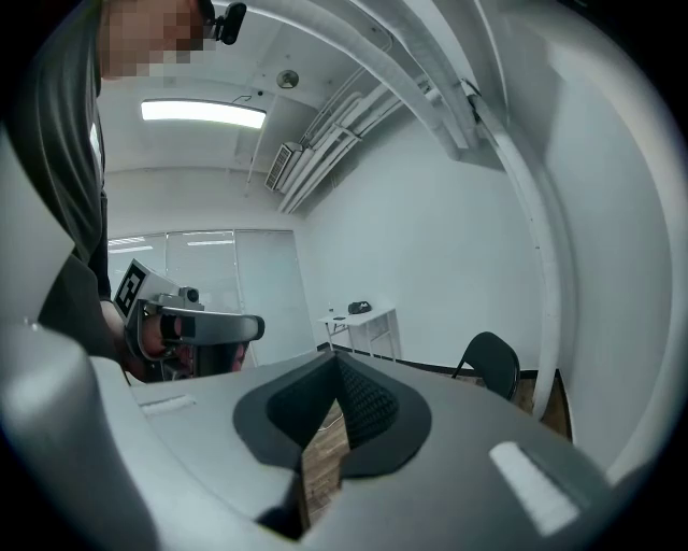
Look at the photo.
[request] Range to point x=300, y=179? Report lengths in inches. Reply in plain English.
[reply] The camera is separated from point x=300, y=179 by 93.6 in.
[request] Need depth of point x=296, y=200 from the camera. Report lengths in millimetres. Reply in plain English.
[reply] The z-distance from the camera to point x=296, y=200 is 2872 mm.
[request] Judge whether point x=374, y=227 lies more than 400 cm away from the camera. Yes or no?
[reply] no
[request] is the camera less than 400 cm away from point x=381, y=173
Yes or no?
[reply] yes
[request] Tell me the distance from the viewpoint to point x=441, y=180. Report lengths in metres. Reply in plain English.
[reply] From the lens, point x=441, y=180 is about 1.331 m away.
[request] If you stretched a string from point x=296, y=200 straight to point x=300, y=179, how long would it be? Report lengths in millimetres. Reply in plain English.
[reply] From point x=296, y=200 to point x=300, y=179 it is 550 mm.
